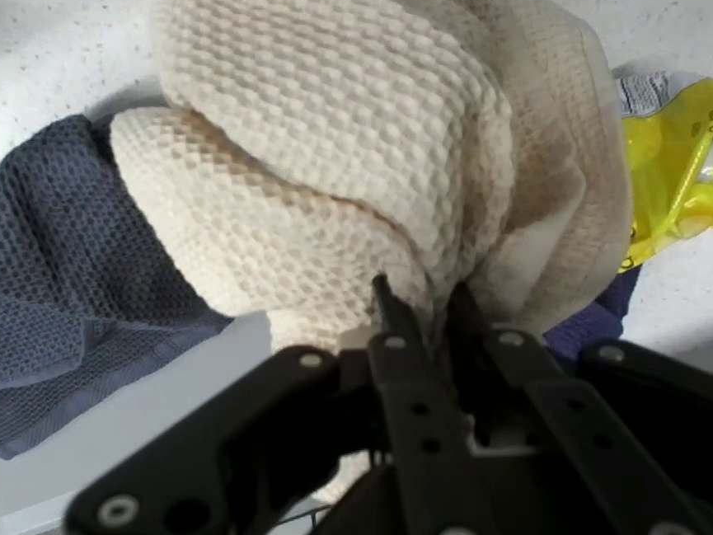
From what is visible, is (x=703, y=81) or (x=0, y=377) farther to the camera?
(x=0, y=377)

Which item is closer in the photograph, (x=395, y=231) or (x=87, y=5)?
(x=395, y=231)

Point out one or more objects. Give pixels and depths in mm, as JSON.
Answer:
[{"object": "yellow bag", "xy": [675, 163], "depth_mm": 281}]

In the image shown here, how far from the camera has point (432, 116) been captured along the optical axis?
133mm

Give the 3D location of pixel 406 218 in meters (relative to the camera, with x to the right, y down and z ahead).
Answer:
(0.011, -0.011, 0.136)

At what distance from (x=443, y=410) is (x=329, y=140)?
0.223 feet

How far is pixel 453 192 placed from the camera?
0.449 feet

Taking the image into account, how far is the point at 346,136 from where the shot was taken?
136 millimetres

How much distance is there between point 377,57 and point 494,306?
69 mm

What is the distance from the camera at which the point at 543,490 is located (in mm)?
90

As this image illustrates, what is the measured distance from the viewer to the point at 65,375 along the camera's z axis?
399 mm

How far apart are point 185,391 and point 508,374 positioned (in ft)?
1.239

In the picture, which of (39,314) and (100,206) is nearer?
(100,206)

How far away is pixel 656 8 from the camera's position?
32.1 centimetres

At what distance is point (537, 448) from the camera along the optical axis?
10.0 centimetres

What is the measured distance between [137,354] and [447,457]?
0.354 metres

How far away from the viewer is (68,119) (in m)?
0.259

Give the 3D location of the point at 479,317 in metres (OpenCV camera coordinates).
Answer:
(0.027, 0.011, 0.139)
